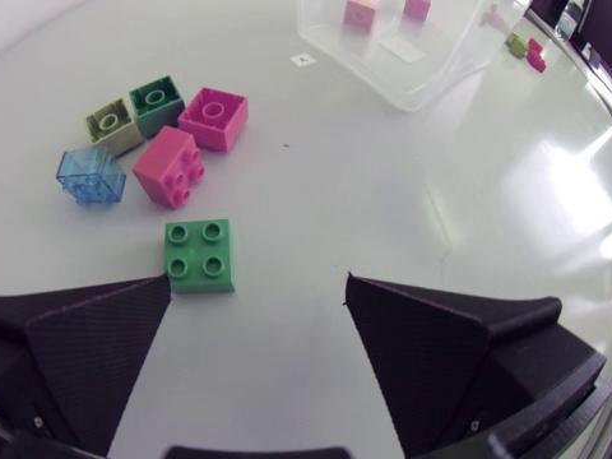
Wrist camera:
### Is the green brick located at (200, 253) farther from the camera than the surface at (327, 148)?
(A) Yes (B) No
(B)

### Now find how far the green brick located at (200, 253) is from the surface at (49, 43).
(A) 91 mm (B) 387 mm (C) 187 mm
(B)

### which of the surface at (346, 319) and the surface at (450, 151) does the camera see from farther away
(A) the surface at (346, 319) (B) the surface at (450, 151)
(B)

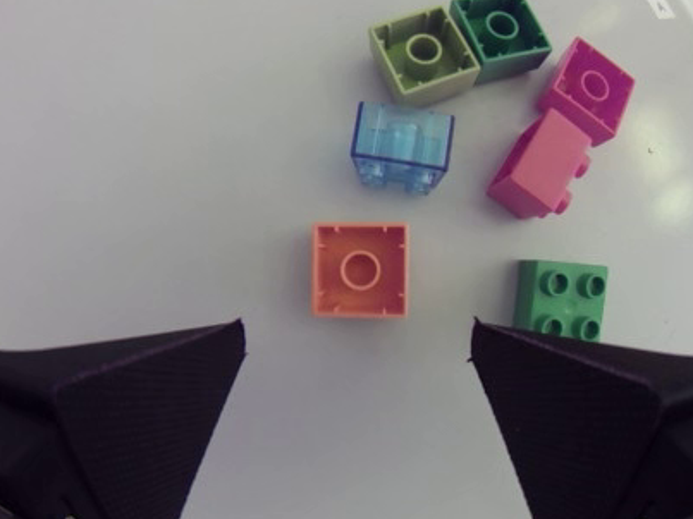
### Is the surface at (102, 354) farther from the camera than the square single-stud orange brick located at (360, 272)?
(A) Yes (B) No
(B)

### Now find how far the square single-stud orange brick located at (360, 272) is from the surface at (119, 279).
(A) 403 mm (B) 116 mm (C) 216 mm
(B)

